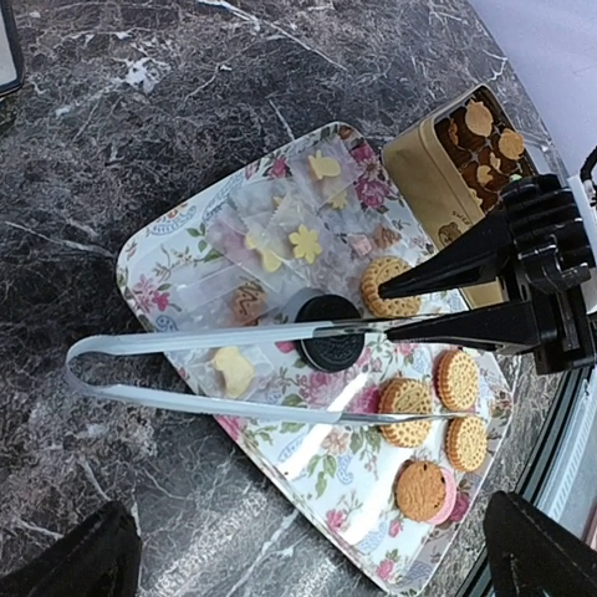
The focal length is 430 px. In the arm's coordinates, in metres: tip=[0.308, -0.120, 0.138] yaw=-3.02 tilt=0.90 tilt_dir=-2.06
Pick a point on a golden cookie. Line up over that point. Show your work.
Golden cookie: pixel (465, 444)
Where the gripper would land: (163, 469)
Gap right in the image ~ 0.228 m
Gap up in the image ~ 0.000 m
Image right, in the arm's axes = (cos(yaw), sin(yaw)) = (cos(-3.02), sin(-3.02)) = (-0.993, -0.121)
Image up, in the arm's axes = (-sin(yaw), cos(yaw)) = (0.121, -0.993)
Move = gap right * image right + gap up * image up = 0.228 * (-0.993, -0.121) + 0.000 * (0.121, -0.993) = (-0.226, -0.028) m
New position = tip + move = (0.308, -0.120) + (-0.226, -0.028) = (0.082, -0.148) m
Distance to move = sqrt((-0.226)**2 + (-0.028)**2) = 0.228 m
Lined up before the move (within 0.02 m)? 0.228 >= 0.02, so no
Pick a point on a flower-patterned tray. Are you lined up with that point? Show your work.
Flower-patterned tray: pixel (335, 472)
Where the gripper would land: (163, 469)
Gap right in the image ~ 0.105 m
Gap up in the image ~ -0.007 m
Image right, in the arm's axes = (cos(yaw), sin(yaw)) = (cos(-3.02), sin(-3.02)) = (-0.993, -0.121)
Image up, in the arm's axes = (-sin(yaw), cos(yaw)) = (0.121, -0.993)
Move = gap right * image right + gap up * image up = 0.105 * (-0.993, -0.121) + (-0.007) * (0.121, -0.993) = (-0.105, -0.006) m
New position = tip + move = (0.308, -0.120) + (-0.105, -0.006) = (0.203, -0.126) m
Distance to move = sqrt((-0.105)**2 + (-0.006)**2) = 0.105 m
Lined up (within 0.02 m)? 0.105 >= 0.02, so no
